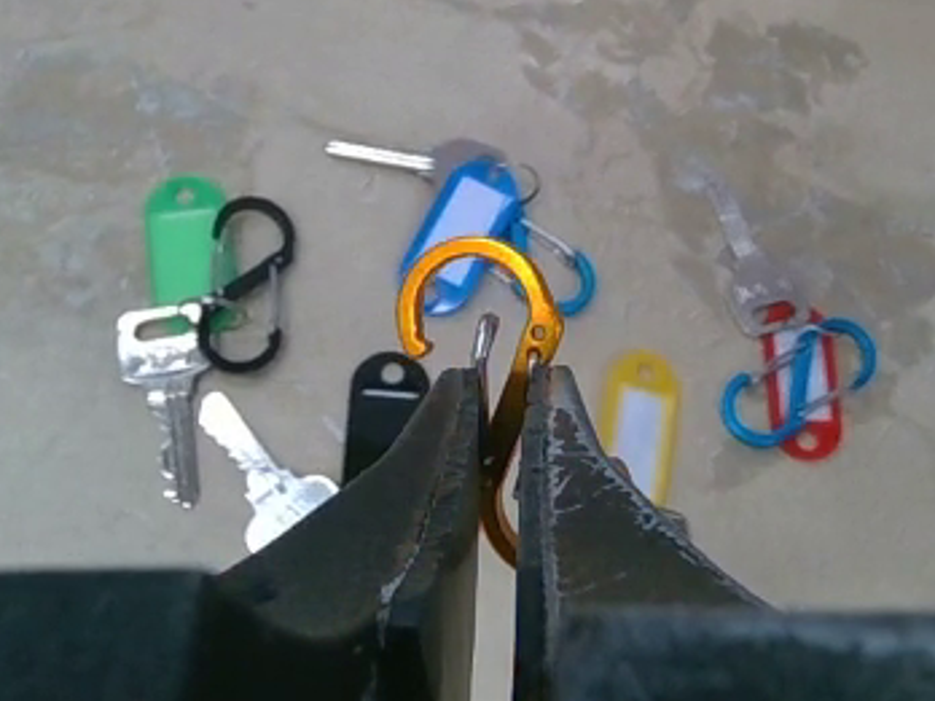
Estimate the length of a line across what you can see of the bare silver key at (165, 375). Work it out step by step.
True size ≈ 4.6 cm
Edge pixels: (144, 310), (198, 473)
Apparent size = √((198 - 144)² + (473 - 310)²) = 172 px
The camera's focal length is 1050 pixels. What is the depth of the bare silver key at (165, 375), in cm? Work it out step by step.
Distance from the camera = focal length · true size / apparent size = 1050 · 4.6 / 172 = 28.1 cm
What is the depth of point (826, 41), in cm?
37.7
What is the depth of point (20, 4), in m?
0.311
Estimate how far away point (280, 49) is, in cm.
32.5
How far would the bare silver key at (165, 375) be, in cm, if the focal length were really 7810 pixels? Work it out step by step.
Distance from the camera = focal length · true size / apparent size = 7810 · 4.6 / 172 = 208.9 cm
